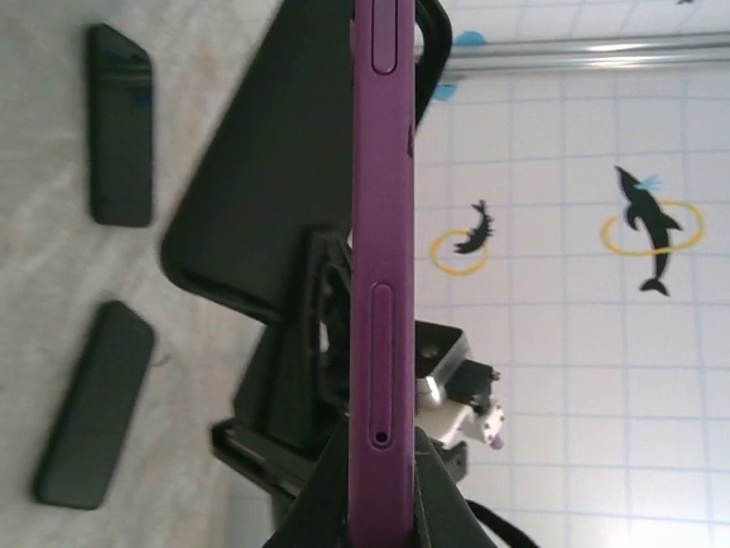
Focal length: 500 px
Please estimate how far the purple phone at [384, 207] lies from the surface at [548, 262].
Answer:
26.4 inches
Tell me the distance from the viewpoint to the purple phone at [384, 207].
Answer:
2.8 inches
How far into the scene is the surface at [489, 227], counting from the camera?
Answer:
27.9 inches
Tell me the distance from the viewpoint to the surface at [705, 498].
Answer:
24.4 inches
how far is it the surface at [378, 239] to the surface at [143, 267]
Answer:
16.6 inches
